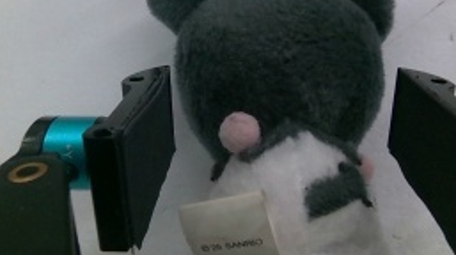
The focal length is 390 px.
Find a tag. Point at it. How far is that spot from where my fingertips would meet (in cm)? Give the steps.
Where the fingertips would meet: pixel (277, 101), depth ≈ 11.4 cm
Tag: pixel (228, 229), depth ≈ 7.5 cm
Ahead = object depth - fingertip depth = 7.5 - 11.4 = -3.9 cm
Right of the fingertips ≈ -1.3 cm
Down from the fingertips ≈ 2.2 cm
Distance = √(ahead² + right² + down²) = √((-3.9)² + (-1.3)² + 2.2²) = 4.7 cm
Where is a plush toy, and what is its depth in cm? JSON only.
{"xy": [283, 34], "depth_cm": 10.0}
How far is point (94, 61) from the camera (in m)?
0.16
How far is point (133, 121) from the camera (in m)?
0.08
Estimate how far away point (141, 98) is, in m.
0.09
